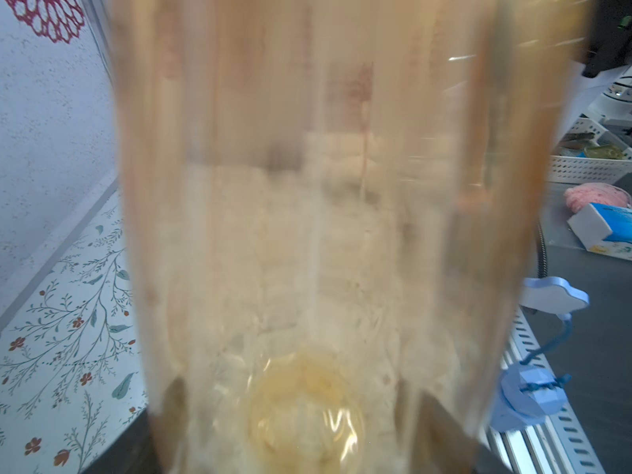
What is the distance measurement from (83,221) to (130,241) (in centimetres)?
22.7

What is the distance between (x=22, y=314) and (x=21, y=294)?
0.040 m

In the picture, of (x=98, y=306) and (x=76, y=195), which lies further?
(x=76, y=195)

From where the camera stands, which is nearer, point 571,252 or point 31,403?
point 31,403

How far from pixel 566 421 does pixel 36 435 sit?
667 mm

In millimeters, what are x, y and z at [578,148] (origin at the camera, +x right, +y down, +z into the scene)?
(650, -207, 698)

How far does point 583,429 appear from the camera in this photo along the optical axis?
1.211 ft

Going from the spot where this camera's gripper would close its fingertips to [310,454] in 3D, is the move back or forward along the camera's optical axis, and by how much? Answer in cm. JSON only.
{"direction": "back", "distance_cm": 2.9}

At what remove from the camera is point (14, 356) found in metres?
0.347

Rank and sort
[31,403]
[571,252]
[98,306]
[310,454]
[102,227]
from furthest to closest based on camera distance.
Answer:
1. [571,252]
2. [102,227]
3. [98,306]
4. [31,403]
5. [310,454]

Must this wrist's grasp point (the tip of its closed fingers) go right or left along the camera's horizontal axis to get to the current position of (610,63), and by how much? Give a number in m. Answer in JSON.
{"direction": "right", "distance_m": 0.239}

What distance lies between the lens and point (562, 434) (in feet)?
1.176

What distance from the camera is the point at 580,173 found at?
69.9 cm

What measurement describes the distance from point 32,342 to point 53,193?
24.6 cm

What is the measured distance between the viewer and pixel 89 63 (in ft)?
1.633

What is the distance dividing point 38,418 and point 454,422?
47.6 cm

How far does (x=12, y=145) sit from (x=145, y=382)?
1.298 feet

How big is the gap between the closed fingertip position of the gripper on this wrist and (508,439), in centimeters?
40.0

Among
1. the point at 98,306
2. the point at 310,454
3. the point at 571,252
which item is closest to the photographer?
the point at 310,454

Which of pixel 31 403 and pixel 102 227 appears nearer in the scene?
pixel 31 403

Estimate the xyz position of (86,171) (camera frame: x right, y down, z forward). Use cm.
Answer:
(-47.4, -12.7, 51.6)

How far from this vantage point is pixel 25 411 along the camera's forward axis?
312mm

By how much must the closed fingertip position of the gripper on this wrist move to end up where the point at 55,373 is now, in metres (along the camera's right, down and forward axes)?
(-0.348, 0.125, 0.244)

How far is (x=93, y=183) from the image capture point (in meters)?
0.536

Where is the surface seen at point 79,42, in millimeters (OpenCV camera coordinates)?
(-448, -346, 472)

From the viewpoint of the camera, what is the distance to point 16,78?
1.223 feet

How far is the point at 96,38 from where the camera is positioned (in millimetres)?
496
